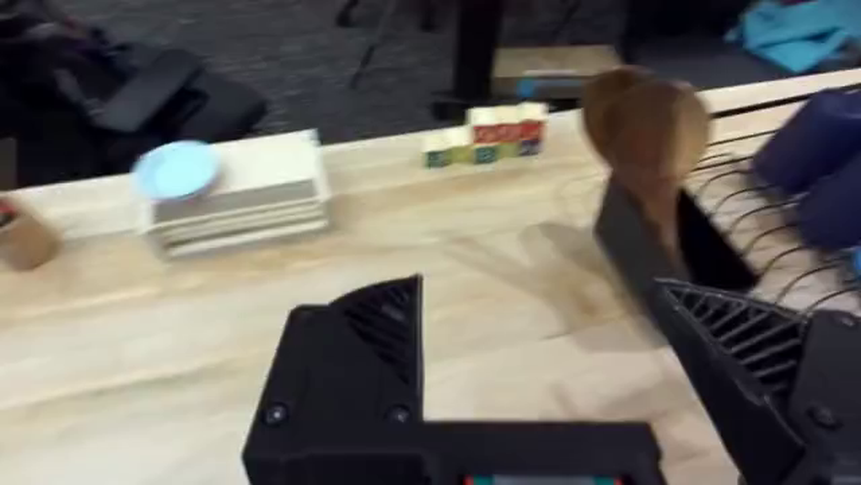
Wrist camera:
(1) Teleop here, how wide is the blue plate at 176,167 so I can set the jaws?
Solution: 8.4 cm
